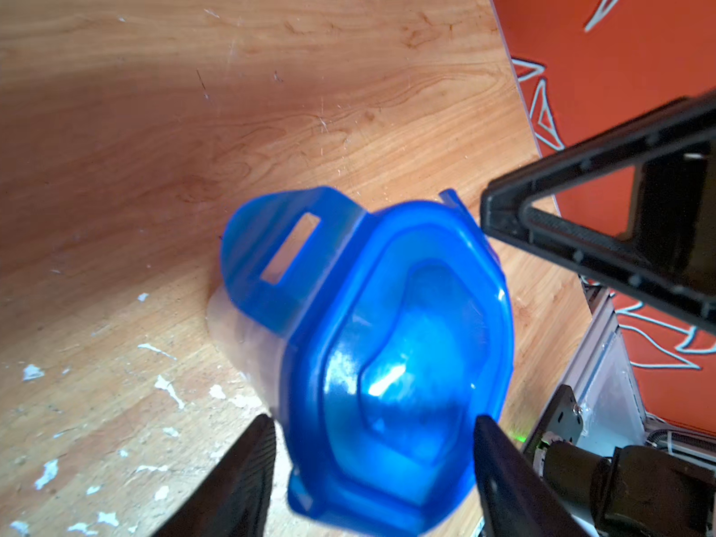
Of the spot at (662, 420) and the spot at (518, 94), the more distant from the viewpoint is the spot at (662, 420).
distance from the spot at (178, 440) to the spot at (557, 66) is roughly 23.1 in
Of the spot at (568, 56) and the spot at (510, 502), the camera is farther from the spot at (568, 56).
